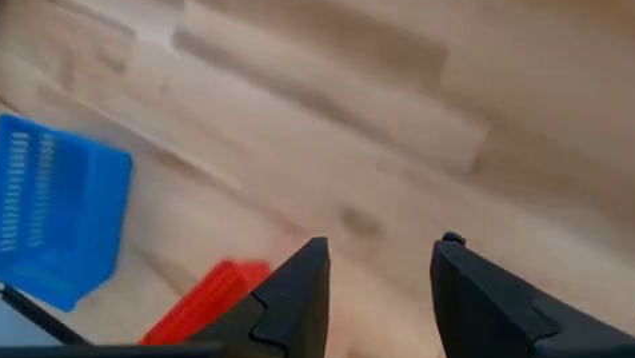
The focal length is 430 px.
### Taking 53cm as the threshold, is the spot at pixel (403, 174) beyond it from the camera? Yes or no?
No.

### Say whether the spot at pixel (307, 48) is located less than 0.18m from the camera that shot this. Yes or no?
No.

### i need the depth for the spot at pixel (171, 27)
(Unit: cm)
39.1cm.

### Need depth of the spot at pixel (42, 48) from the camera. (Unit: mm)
446mm.

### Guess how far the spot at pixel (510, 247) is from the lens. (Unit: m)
0.309m.

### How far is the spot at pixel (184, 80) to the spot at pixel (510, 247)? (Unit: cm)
30.4cm.

